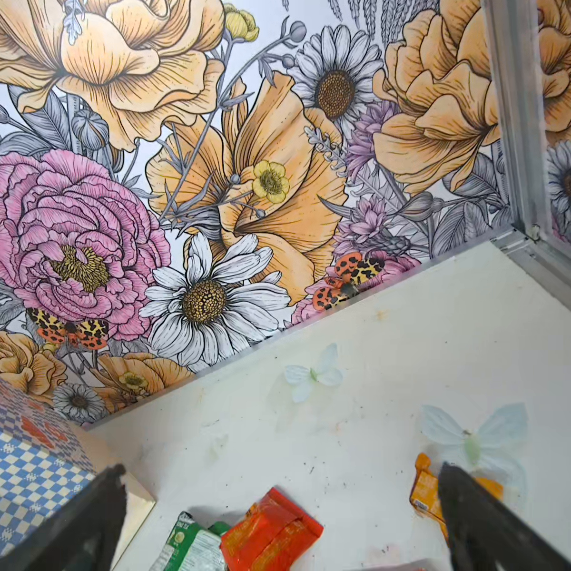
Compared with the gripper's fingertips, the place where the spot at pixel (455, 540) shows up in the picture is lower.
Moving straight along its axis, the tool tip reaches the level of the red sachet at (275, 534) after 0.142 m.
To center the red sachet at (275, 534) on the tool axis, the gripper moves 0.002 m to the left and 0.276 m down.
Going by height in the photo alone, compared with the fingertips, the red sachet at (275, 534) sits lower.
